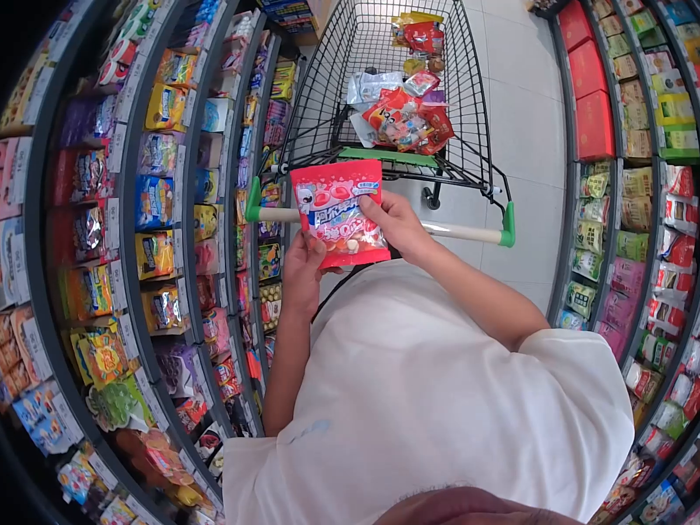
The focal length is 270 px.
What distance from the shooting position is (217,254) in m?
0.828

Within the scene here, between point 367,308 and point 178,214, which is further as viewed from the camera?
point 178,214

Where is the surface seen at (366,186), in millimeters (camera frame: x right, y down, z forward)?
(20, -98, 338)

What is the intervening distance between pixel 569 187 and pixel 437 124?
3.179 feet

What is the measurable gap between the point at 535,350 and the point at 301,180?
1.187 ft

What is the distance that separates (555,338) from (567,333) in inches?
1.07

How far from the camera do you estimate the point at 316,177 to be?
0.338 metres

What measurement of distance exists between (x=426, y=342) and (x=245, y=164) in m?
0.941

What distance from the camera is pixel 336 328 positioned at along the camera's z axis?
357mm

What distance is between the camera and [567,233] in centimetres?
110.8

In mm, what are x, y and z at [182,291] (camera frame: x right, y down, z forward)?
(-455, 71, 621)

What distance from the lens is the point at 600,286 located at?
0.878 meters

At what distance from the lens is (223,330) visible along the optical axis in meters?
0.865

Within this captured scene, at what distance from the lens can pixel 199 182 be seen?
2.373 ft

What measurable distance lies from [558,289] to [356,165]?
1.455 meters

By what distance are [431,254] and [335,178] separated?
0.532 feet

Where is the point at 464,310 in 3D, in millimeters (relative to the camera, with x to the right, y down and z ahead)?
(159, 67, 348)

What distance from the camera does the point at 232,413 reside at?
0.935 metres

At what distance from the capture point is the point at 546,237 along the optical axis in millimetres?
1186
